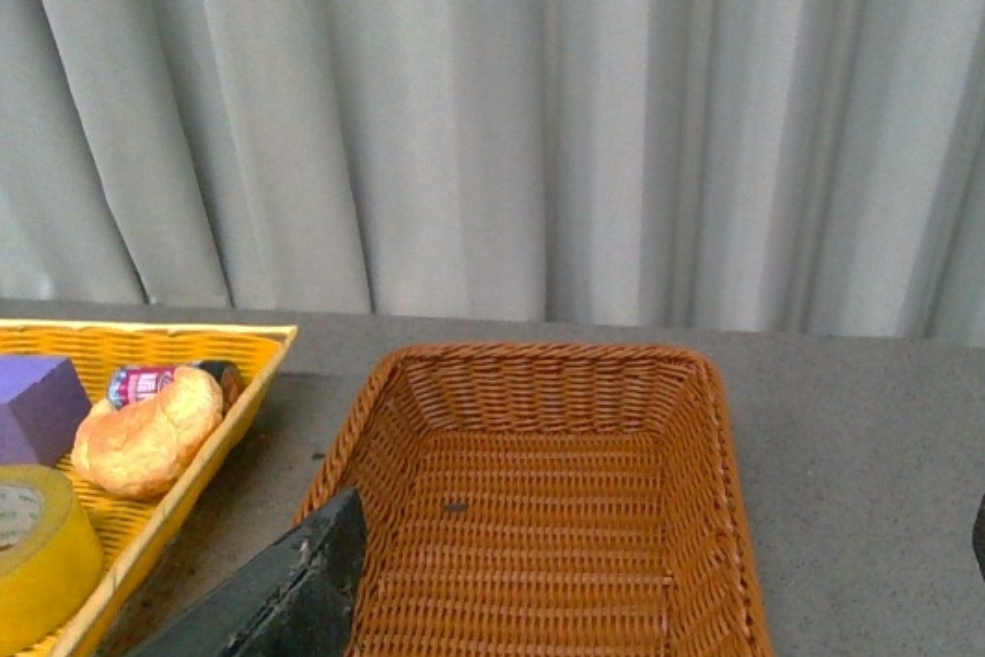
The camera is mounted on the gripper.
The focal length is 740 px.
If an object at the centre and the tape were listed from left to right, would the tape be listed after or before the centre object?
a. after
b. before
b
If the image centre were the origin and the x-axis pointed left, would the tape's x value be negative or positive?
a. negative
b. positive
b
